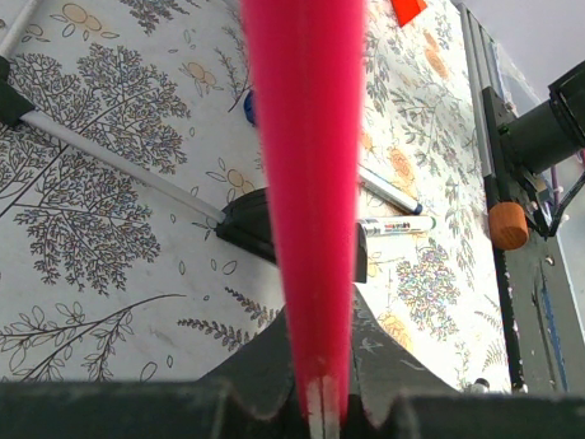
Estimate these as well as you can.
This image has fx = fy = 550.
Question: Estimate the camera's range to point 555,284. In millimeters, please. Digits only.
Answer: 494

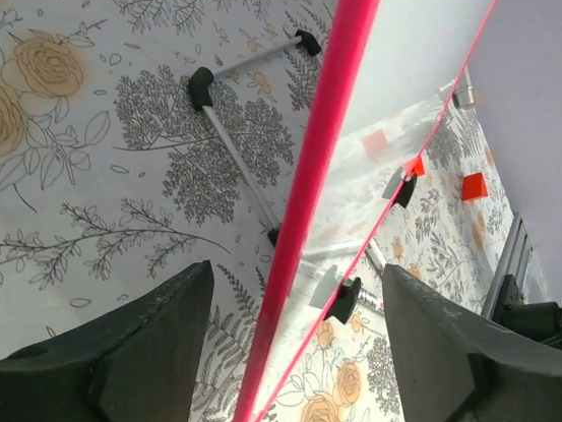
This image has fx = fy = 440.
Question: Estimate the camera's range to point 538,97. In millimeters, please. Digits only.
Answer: 706

